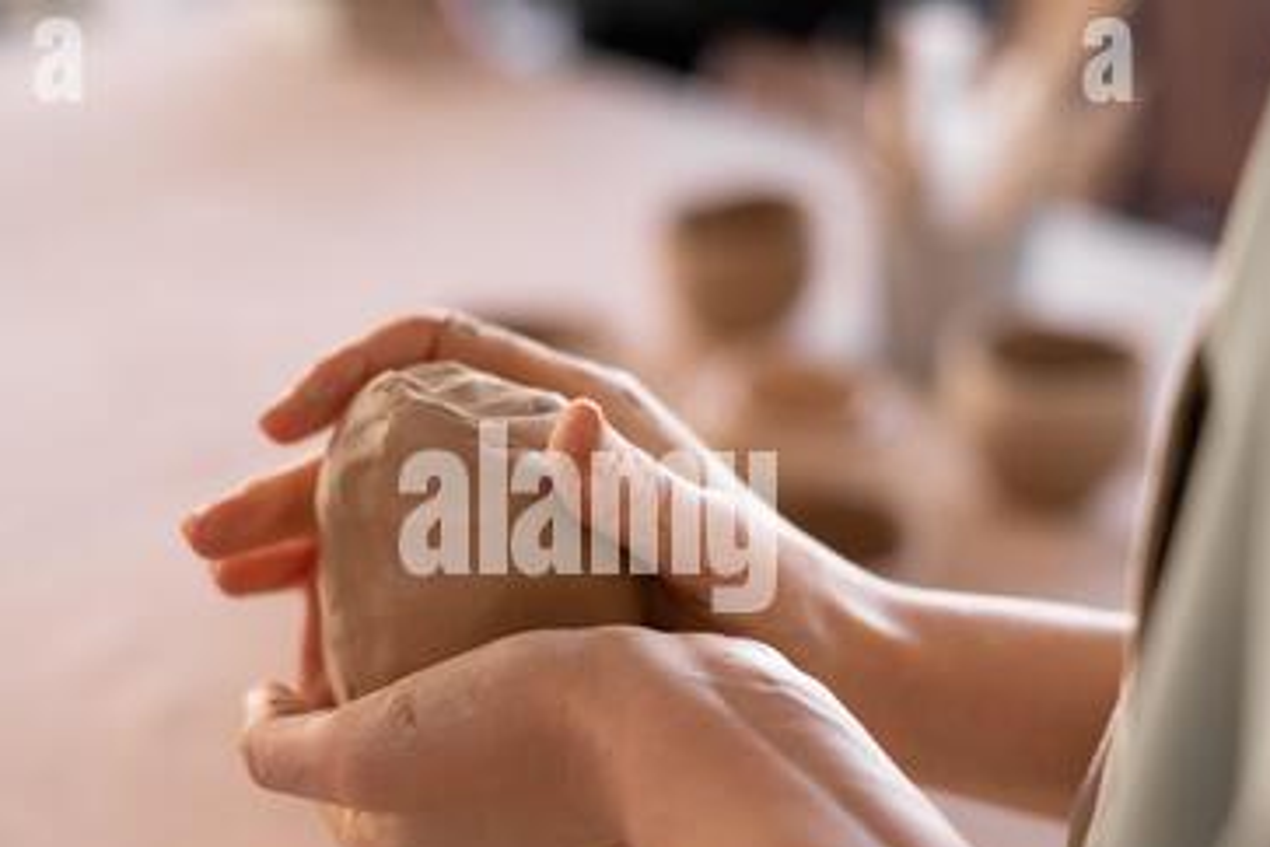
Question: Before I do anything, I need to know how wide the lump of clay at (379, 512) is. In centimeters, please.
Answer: ~8.1 centimeters

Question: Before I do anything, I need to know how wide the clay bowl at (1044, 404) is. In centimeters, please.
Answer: ~10.5 centimeters

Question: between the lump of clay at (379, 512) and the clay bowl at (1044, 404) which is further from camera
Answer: the clay bowl

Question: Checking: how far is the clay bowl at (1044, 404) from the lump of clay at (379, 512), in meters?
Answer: ~0.767 meters

